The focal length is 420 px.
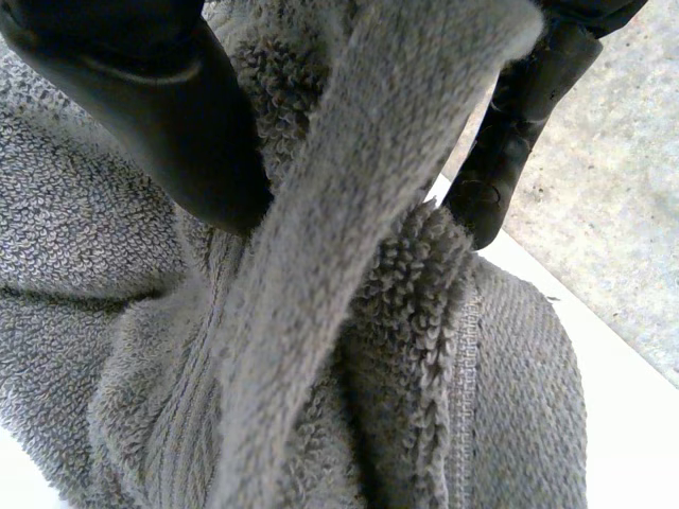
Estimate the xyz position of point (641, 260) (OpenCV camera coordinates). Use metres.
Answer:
(0.396, 0.012, 0.537)

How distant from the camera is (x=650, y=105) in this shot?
0.51 metres

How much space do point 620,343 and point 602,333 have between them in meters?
0.03

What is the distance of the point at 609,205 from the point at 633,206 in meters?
0.03

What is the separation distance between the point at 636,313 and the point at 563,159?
0.23m

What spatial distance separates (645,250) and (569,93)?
228 mm

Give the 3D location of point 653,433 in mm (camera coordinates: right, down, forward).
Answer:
(354, 204, 462)

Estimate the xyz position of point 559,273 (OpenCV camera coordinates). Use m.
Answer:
(0.321, 0.032, 0.596)

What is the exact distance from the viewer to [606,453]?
1.357 feet

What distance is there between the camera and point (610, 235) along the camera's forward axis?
552 mm

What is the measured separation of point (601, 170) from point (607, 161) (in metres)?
0.01

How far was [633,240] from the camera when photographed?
538mm

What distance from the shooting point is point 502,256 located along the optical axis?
567 mm

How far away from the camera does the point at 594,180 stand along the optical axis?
1.811 ft

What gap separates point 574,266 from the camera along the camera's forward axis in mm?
584

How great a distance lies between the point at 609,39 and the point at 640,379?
1.402 ft

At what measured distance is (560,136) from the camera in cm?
56.6

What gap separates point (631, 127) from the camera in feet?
1.71
